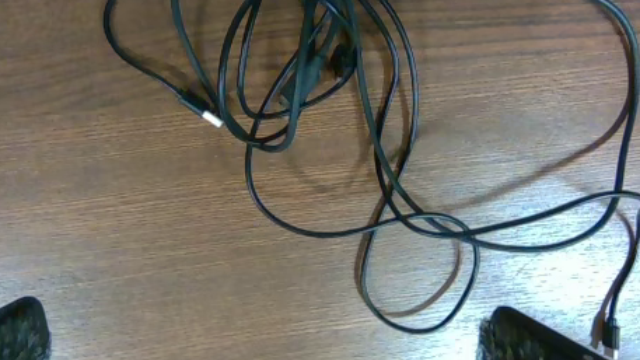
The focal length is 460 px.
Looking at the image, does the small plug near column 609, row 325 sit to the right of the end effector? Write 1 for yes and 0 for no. 1
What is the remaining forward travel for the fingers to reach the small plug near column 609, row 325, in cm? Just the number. 17
